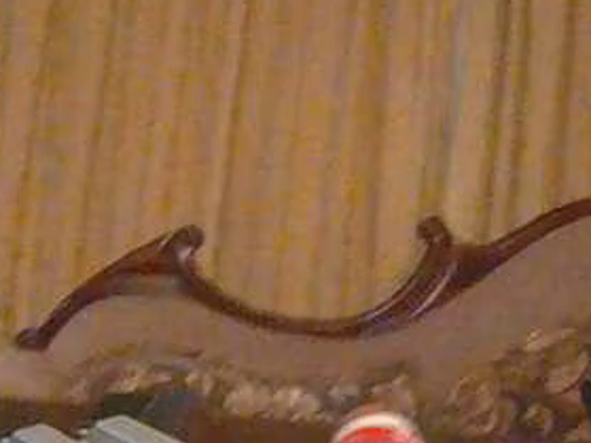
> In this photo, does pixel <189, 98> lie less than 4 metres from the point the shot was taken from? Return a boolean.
true
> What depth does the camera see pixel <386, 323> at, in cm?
It's 191.9 centimetres away.
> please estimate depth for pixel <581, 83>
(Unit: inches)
Looks like 98.1 inches.
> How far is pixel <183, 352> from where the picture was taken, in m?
Looks like 1.658 metres.
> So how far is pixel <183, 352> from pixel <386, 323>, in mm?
That's roughly 502 millimetres.
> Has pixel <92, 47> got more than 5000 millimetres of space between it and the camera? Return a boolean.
false
